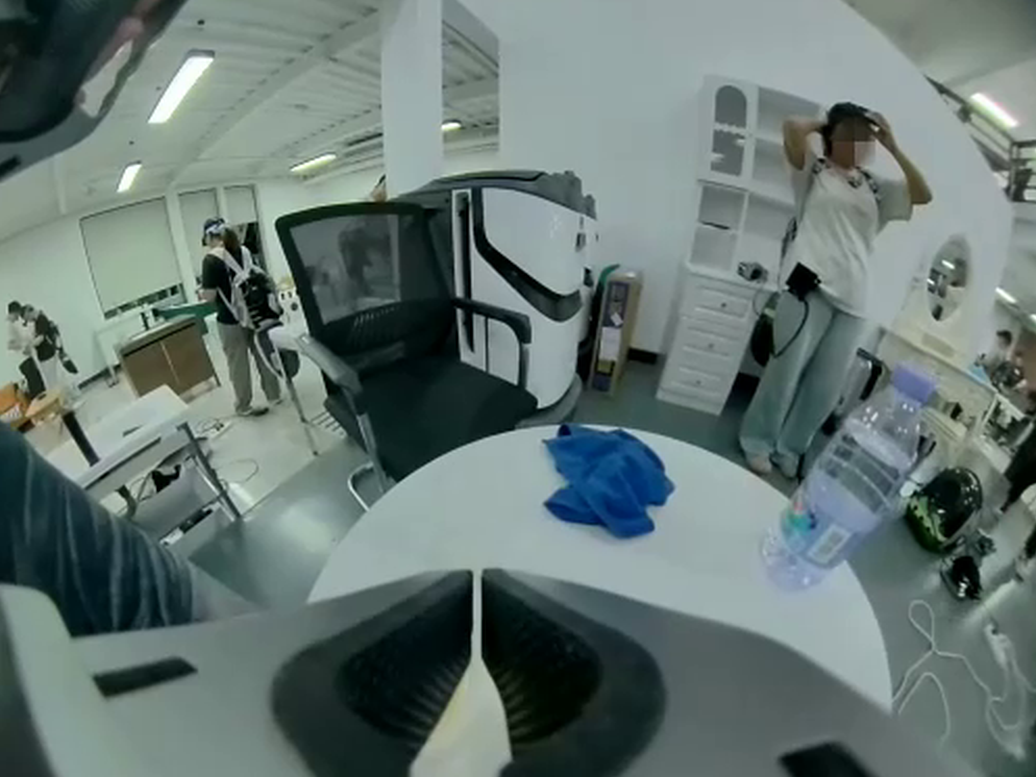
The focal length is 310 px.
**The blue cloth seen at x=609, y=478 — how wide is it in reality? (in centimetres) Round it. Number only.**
10

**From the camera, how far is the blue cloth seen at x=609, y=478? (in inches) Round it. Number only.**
10

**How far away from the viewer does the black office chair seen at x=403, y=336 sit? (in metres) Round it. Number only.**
0.98

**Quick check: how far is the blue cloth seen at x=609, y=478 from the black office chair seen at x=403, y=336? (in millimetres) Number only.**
863

